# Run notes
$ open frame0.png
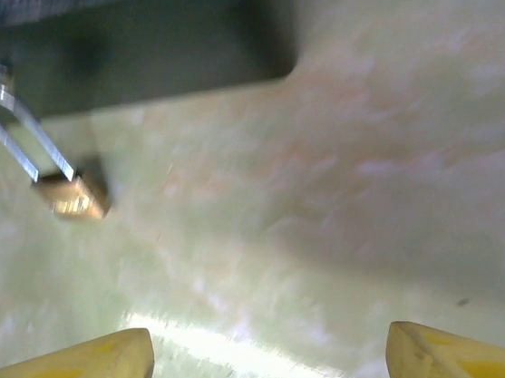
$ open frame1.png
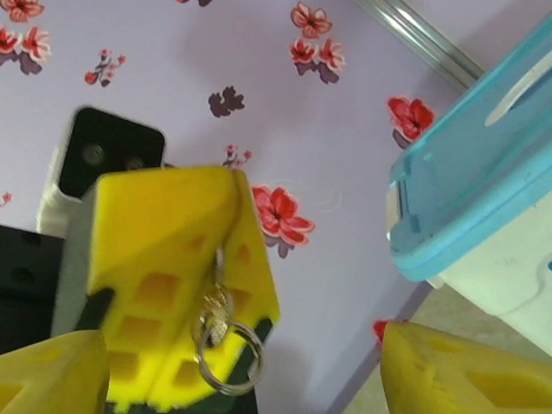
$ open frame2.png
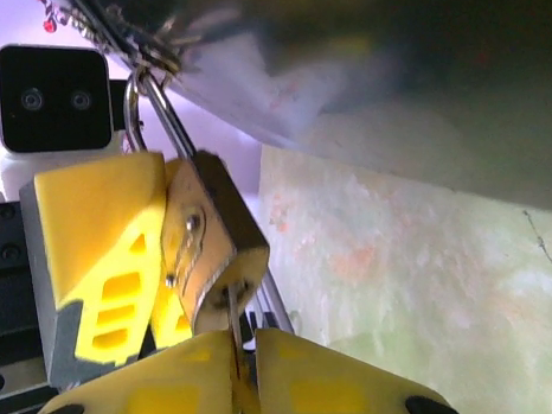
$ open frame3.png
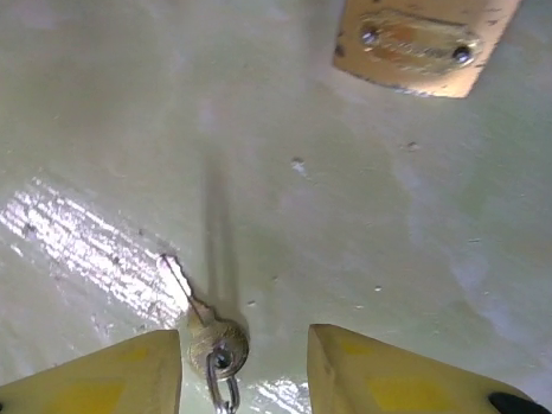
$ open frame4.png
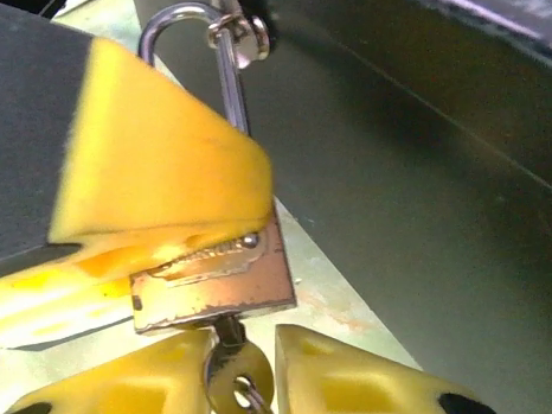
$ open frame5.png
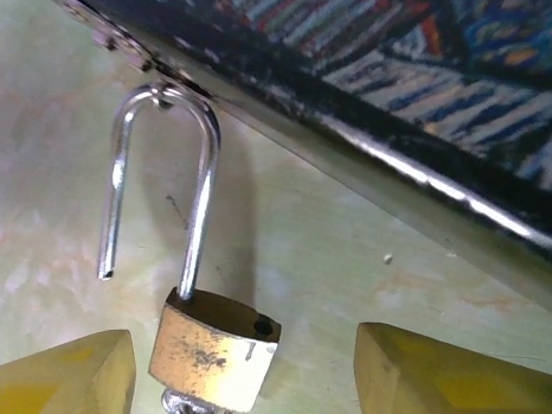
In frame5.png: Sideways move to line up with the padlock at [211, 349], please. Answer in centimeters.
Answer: 0.8 centimetres to the left
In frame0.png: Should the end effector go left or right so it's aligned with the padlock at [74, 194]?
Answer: Left
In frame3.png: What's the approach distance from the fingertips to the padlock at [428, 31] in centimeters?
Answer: Approximately 1.7 centimetres
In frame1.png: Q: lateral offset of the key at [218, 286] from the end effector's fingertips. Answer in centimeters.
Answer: 0.6 centimetres to the left
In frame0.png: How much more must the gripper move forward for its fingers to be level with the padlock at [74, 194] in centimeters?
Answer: Approximately 8.9 centimetres
